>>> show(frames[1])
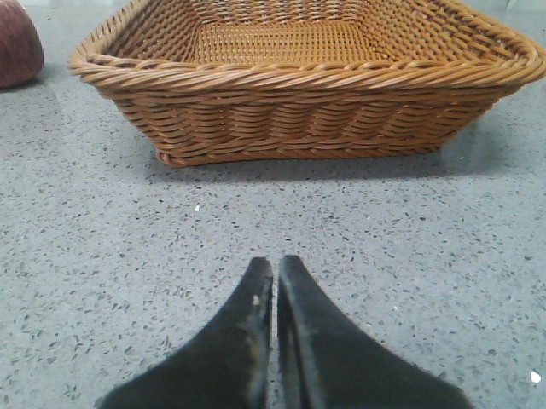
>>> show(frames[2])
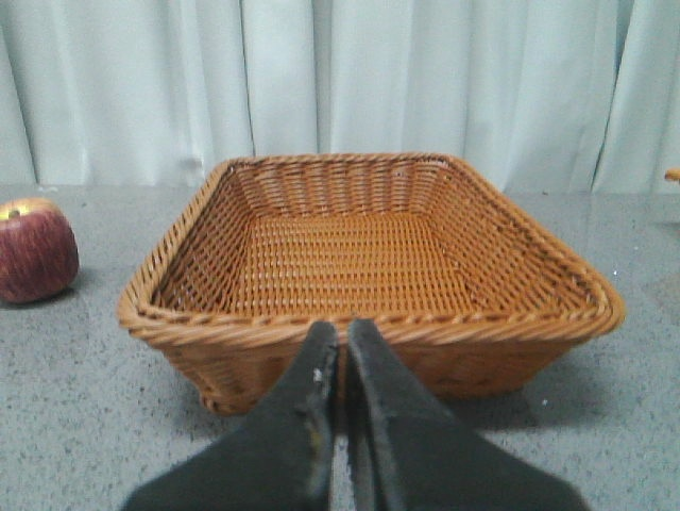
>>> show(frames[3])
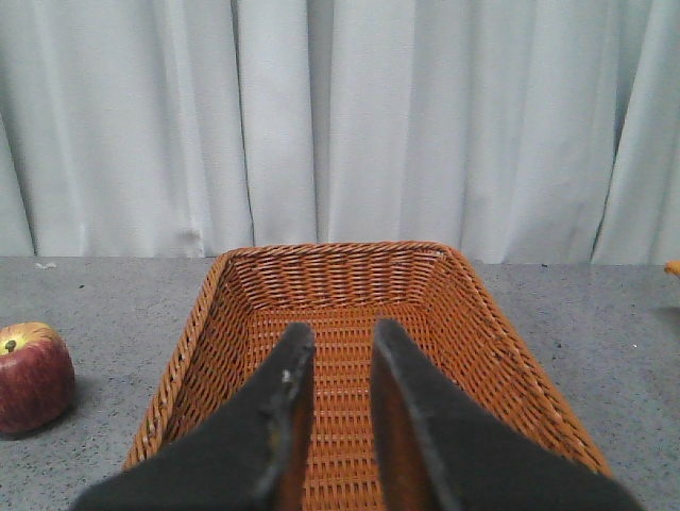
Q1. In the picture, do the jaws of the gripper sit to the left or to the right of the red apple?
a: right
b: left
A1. a: right

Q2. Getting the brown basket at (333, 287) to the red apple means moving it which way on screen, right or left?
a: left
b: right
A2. a: left

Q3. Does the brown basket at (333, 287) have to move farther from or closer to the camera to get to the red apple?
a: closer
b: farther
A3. a: closer

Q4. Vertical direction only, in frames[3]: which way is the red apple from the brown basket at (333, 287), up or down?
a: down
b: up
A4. a: down

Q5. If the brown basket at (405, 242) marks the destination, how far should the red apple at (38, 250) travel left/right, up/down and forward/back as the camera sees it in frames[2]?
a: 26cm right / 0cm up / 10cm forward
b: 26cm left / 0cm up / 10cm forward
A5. a: 26cm right / 0cm up / 10cm forward

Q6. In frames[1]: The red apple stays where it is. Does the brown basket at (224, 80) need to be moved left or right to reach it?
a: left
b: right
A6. a: left

